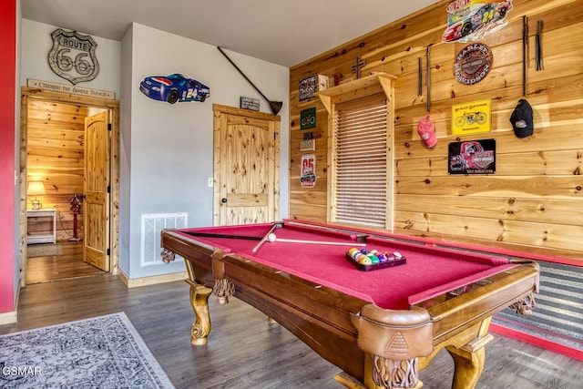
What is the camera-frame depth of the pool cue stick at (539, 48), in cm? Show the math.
Opposite edges: (539, 20), (539, 70)
Actual size across the line of sight ≈ 37.2 cm
Size in pixels = 70 − 20 = 50 px
Focal length ≈ 340 px
Distance from the camera = focal length × actual size / size in pixels = 340 × 37.2 / 50 = 253.0 cm
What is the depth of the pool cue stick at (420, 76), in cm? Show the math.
Opposite edges: (419, 57), (419, 96)
Actual size across the line of sight ≈ 37.5 cm
Size in pixels = 96 − 57 = 39 px
Distance from the camera = focal length × actual size / size in pixels = 340 × 37.5 / 39 = 326.9 cm
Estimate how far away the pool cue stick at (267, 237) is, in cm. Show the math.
Opposite edges: (278, 223), (253, 252)
Actual size across the line of sight ≈ 24.4 cm
Size in pixels = √((278 − 253)² + (252 − 223)²) = 38 px
Distance from the camera = focal length × actual size / size in pixels = 340 × 24.4 / 38 = 218.3 cm
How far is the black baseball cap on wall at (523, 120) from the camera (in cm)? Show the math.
Opposite edges: (520, 99), (522, 138)
Actual size across the line of sight ≈ 29.1 cm
Size in pixels = √((522 − 520)² + (138 − 99)²) = 39 px
Distance from the camera = focal length × actual size / size in pixels = 340 × 29.1 / 39 = 253.7 cm
